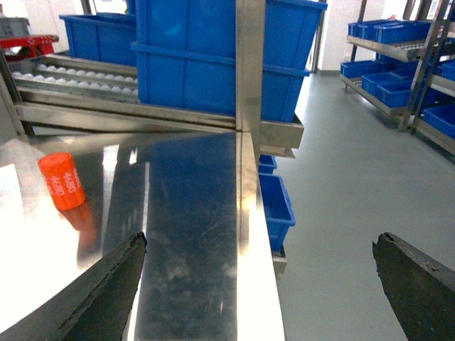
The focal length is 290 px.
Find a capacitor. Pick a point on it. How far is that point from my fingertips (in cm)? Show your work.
Where the fingertips would meet: pixel (257, 241), depth: about 10.1 cm
Capacitor: pixel (61, 181), depth: about 43.5 cm
Ahead = object depth - fingertip depth = 43.5 - 10.1 = 33.4 cm
Right of the fingertips: about -27.1 cm
Down from the fingertips: about -1.6 cm
Distance = sqrt(ahead^2 + right^2 + down^2) = sqrt(33.4^2 + (-27.1)^2 + (-1.6)^2) = 43.0 cm
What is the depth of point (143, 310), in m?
0.31
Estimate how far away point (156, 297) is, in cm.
32.0
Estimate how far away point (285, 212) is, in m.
1.15
